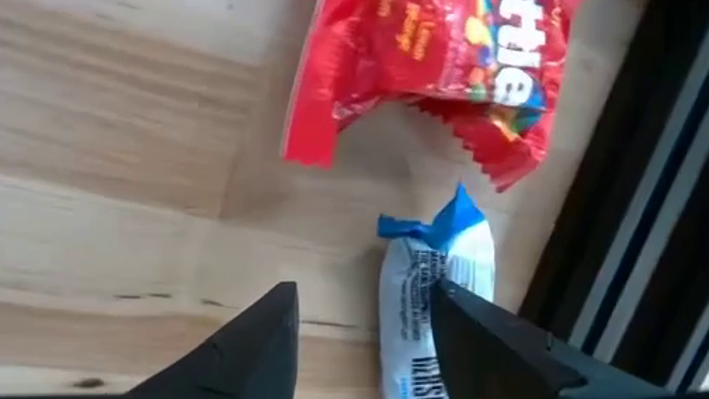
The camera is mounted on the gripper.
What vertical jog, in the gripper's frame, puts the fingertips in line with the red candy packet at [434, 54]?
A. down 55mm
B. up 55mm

B

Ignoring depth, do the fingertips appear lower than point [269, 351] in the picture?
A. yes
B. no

B

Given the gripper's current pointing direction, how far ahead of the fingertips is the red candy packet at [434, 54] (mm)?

5mm

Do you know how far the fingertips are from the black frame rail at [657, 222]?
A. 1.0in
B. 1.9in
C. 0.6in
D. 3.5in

D

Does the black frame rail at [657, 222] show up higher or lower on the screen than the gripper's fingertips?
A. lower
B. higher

B

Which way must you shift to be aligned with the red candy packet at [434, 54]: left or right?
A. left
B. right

B

